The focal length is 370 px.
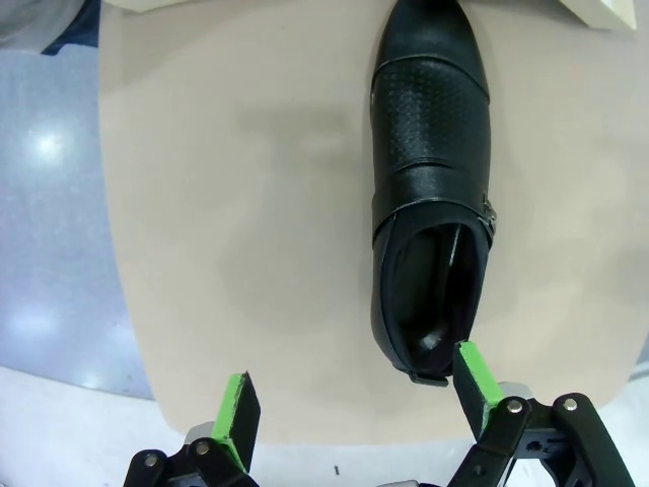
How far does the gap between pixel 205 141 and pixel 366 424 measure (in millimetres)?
325

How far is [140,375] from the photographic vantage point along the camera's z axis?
153.2 cm

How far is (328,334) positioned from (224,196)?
15.1 cm

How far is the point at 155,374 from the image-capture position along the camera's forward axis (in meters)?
0.352

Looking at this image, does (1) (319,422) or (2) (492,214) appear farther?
(1) (319,422)

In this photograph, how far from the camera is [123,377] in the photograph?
1.554m

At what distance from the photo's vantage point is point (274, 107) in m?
0.260

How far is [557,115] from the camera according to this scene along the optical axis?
0.256 meters

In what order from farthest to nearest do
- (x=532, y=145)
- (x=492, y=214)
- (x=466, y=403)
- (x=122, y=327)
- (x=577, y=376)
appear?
(x=122, y=327) → (x=577, y=376) → (x=532, y=145) → (x=492, y=214) → (x=466, y=403)

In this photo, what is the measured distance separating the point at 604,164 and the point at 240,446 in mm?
361

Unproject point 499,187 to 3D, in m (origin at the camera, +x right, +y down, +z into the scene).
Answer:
(0.143, -0.052, 0.280)

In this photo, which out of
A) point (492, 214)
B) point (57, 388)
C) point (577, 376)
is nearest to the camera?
point (492, 214)

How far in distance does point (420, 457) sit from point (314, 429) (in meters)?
1.690

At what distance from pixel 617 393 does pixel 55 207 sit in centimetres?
180.4

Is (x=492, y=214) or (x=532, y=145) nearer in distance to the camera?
(x=492, y=214)

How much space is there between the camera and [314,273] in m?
0.308

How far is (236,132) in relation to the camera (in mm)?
267

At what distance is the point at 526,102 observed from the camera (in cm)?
25.4

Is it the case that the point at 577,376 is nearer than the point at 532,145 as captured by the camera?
No

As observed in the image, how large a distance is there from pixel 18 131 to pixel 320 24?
160.6 centimetres

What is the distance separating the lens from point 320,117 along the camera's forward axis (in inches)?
10.36

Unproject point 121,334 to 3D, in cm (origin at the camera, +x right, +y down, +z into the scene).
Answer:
(-92.1, 37.9, 145.0)

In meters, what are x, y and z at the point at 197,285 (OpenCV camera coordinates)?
(-0.114, 0.032, 0.312)
